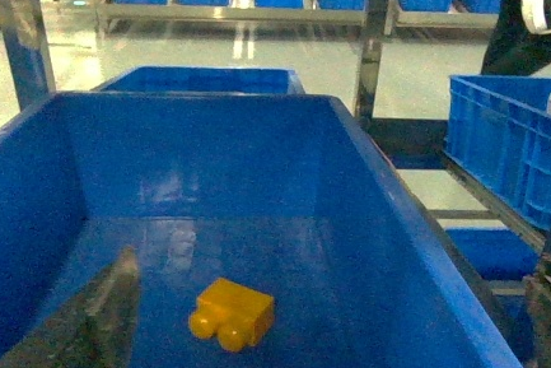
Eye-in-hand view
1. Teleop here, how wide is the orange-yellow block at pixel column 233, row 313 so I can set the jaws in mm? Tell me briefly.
Something like 71 mm.
